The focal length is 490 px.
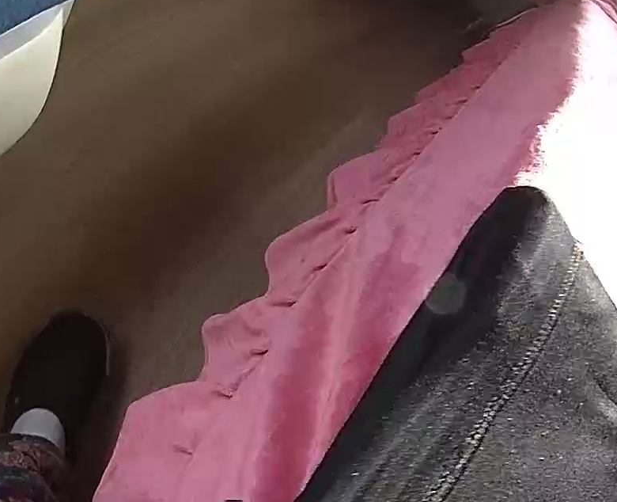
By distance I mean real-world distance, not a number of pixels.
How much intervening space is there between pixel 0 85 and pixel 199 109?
0.369m

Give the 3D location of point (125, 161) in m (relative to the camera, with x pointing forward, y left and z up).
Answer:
(0.609, 0.237, 0.128)

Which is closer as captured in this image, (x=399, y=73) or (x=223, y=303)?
(x=223, y=303)

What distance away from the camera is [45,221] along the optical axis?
1.721 feet

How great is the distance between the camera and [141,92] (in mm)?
666

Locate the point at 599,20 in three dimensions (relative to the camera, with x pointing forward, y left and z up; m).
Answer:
(0.727, -0.529, 0.476)

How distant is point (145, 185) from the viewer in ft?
2.002

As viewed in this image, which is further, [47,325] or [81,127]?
[81,127]

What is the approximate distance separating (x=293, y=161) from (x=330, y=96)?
19.8 centimetres

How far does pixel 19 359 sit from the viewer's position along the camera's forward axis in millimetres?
451

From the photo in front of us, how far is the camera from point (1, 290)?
0.468 metres

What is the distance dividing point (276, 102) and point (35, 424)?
616 mm

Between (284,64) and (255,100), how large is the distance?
0.128 m

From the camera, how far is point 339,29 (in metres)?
0.990

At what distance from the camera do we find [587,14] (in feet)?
2.262

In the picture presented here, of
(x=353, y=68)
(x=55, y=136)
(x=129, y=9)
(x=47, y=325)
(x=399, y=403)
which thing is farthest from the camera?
(x=353, y=68)

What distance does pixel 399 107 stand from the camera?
0.977 meters
